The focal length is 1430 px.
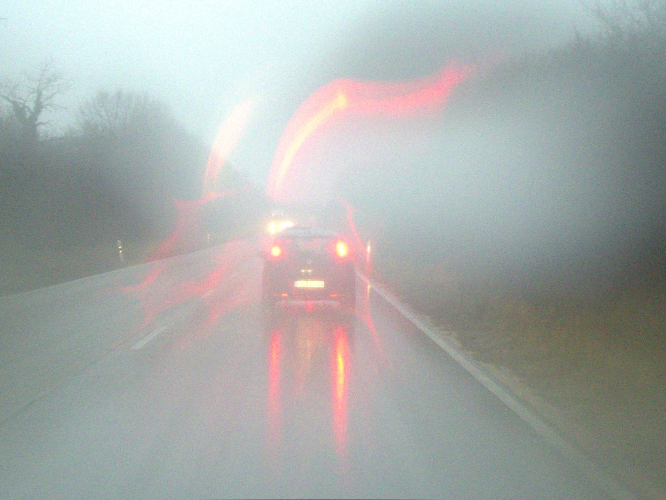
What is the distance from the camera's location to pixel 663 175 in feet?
88.1

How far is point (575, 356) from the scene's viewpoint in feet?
51.9

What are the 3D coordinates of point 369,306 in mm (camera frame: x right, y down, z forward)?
(631, 944, 24307)

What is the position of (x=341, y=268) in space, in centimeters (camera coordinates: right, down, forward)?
(15, 31, 2430)

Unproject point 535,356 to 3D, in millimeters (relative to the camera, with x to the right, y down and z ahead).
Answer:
(2269, 1180, 16009)

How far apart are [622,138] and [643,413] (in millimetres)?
16415

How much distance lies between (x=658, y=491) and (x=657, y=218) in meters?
15.8

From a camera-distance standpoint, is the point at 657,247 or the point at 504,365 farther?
the point at 657,247

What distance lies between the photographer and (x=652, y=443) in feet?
34.0

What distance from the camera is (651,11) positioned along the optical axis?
4359cm

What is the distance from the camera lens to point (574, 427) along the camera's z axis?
36.9 feet

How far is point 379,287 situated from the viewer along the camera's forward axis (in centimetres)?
2436

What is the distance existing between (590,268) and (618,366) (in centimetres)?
1680

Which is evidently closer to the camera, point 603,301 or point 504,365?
point 504,365

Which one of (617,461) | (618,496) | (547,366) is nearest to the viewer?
(618,496)

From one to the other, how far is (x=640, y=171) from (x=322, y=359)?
752 cm

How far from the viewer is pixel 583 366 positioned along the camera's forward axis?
15.2 m

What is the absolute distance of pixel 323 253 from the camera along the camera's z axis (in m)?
24.3

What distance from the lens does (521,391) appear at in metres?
14.1

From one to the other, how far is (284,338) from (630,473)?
15.2 m

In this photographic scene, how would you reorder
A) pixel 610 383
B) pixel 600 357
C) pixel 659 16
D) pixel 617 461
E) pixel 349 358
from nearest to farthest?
pixel 617 461
pixel 610 383
pixel 600 357
pixel 349 358
pixel 659 16

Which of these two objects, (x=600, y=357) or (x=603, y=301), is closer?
(x=600, y=357)

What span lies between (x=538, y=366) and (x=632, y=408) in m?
3.08
